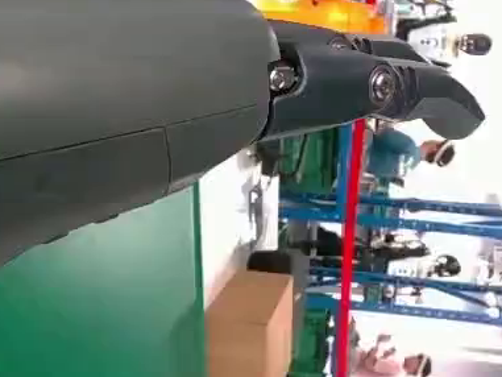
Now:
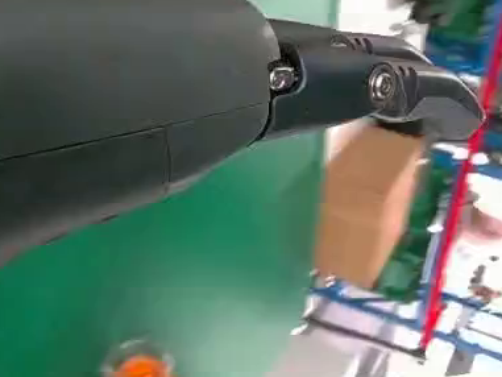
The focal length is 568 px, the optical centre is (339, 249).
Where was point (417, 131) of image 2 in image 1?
[287, 268]
